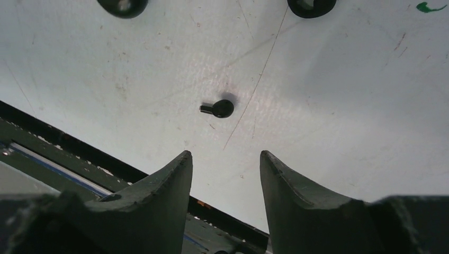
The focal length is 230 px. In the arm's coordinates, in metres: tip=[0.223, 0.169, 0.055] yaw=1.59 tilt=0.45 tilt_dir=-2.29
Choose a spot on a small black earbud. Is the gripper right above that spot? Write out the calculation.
Small black earbud: at (222, 108)
Going straight down, the gripper lands at: (246, 116)
Error right in the image ≈ -0.017 m
Error up in the image ≈ 0.010 m
Image right, in the arm's axes = (cos(yaw), sin(yaw)) = (cos(1.59), sin(1.59)) = (-0.019, 1.000)
Image up, in the arm's axes = (-sin(yaw), cos(yaw)) = (-1.000, -0.019)
Move = error right × image right + error up × image up = -0.017 × (-0.019, 1.000) + 0.010 × (-1.000, -0.019) = (-0.010, -0.017) m
New position = tip + move = (0.223, 0.169) + (-0.010, -0.017) = (0.213, 0.152) m
Distance to move = √((-0.010)² + (-0.017)²) = 0.01972 m
Lined up (within 0.02 m)? 0.01972 < 0.02, so yes
